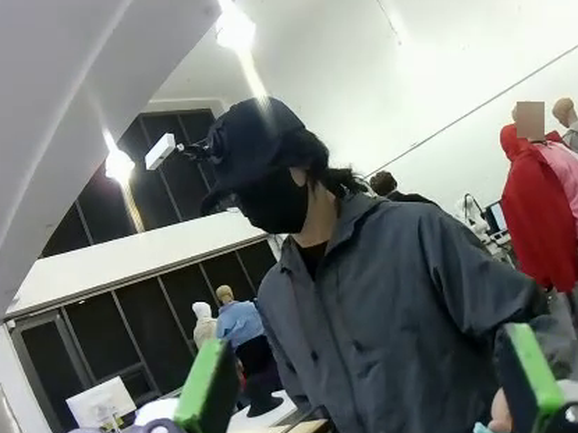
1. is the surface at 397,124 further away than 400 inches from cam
No.
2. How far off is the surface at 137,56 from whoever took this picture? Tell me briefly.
The camera is separated from the surface at 137,56 by 2048 millimeters.
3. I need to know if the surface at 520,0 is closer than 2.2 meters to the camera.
No.
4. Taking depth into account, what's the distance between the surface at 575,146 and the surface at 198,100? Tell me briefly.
Between the surface at 575,146 and the surface at 198,100, the distance is 5844 millimeters.
